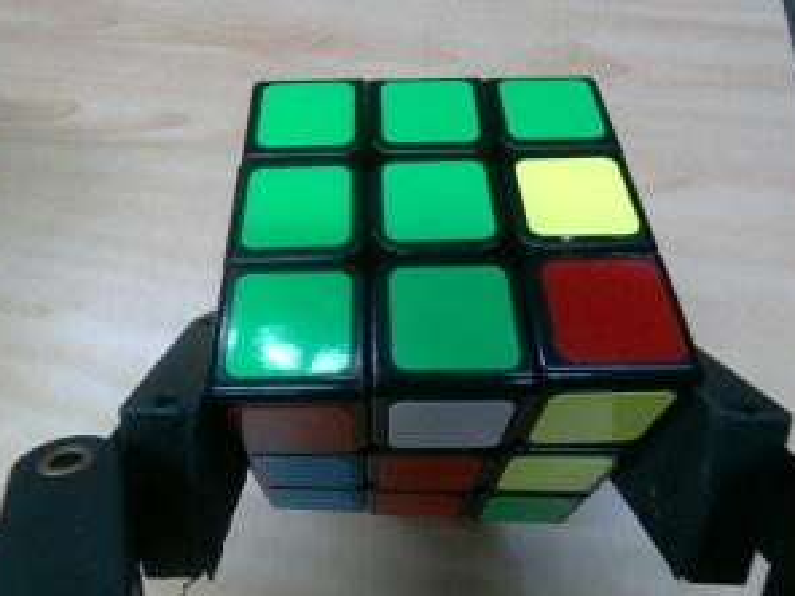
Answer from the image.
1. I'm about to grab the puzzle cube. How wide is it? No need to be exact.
About 0.05 m, judging by the image.
